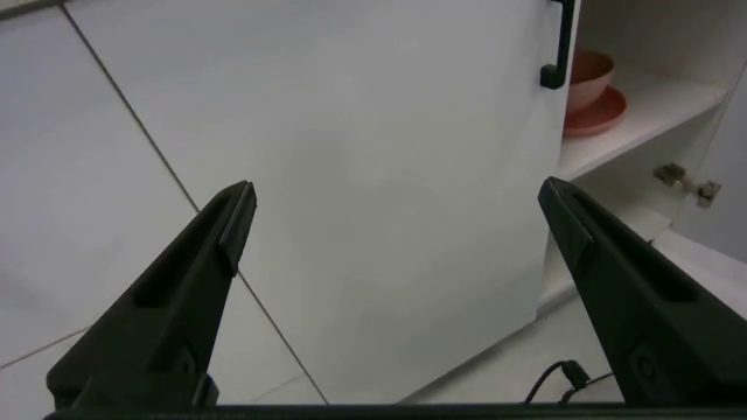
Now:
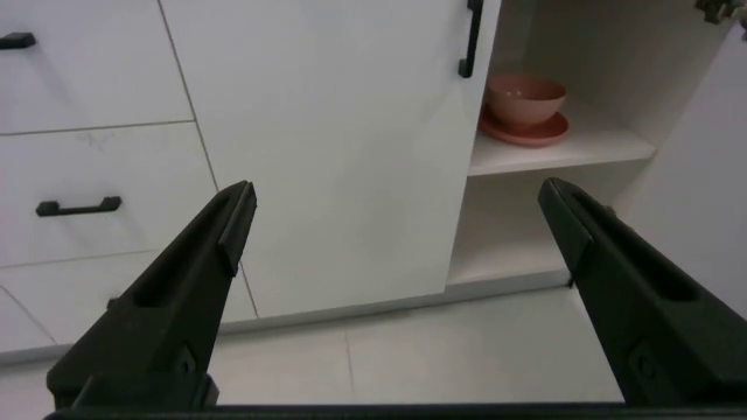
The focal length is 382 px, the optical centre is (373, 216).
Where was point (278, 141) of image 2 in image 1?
[341, 242]
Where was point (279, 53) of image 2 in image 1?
[326, 135]
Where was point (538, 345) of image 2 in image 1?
hidden
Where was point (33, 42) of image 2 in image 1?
out of view
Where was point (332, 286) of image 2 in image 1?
[423, 366]
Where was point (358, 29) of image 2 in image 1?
[423, 70]
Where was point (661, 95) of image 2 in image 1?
[724, 30]
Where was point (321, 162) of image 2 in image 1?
[397, 245]
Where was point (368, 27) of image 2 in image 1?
[435, 63]
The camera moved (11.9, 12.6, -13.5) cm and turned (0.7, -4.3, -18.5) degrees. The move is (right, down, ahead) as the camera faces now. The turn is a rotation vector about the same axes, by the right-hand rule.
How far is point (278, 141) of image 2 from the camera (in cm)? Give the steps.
Same point in image 1: (341, 242)
Lens distortion: small
Corrected for the turn = (341, 242) rotated by (-0.7, 4.3, 18.5) degrees = (362, 240)
Shift in y = 240 - 141 = 99 px
Pixels from centre = 240 - 216 = 24 px
Depth = (focal length · move down - pixels from centre · move ahead) / shift = (382 · 12.6 - 24 · (-13.5)) / 99 = (4813.2 - (-324)) / 99 = 5137.2 / 99 = 51.9 cm
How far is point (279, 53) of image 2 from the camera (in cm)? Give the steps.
Same point in image 1: (326, 135)
Lens distortion: small
Corrected for the turn = (326, 135) rotated by (-0.7, 4.3, 18.5) degrees = (382, 134)
Shift in x = 382 - 279 = 103 px
Pixels from centre = 382 - 373 = 9 px
Depth = (focal length · move right - pixels from centre · move ahead) / shift = (382 · 11.9 - 9 · (-13.5)) / 103 = (4545.8 - (-121.5)) / 103 = 4667.3 / 103 = 45.3 cm
